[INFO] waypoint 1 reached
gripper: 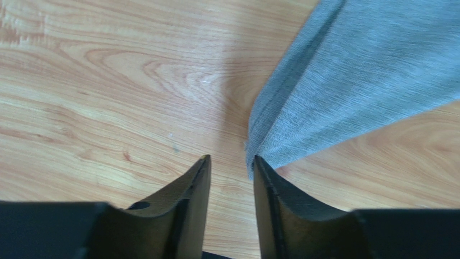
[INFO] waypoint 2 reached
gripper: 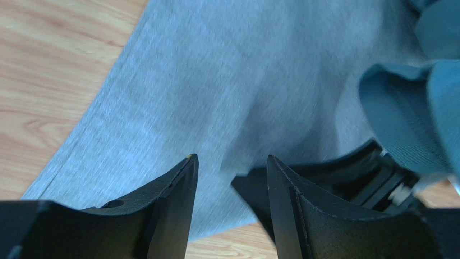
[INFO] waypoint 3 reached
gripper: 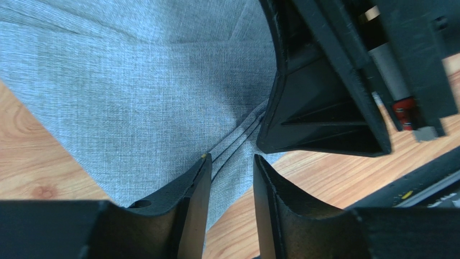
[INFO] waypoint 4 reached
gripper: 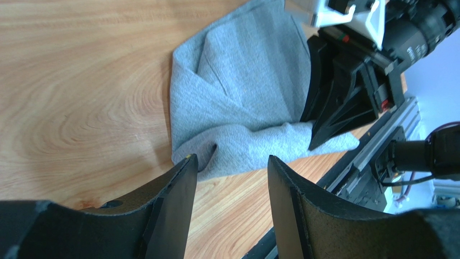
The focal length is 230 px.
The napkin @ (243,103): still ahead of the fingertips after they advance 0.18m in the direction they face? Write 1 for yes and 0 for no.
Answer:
0
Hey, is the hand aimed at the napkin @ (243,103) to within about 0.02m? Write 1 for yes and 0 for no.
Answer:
0
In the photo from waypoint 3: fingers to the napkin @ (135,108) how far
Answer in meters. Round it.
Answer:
That's about 0.08m.
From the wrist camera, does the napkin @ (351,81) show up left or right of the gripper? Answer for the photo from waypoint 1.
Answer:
Going by the photo, right.
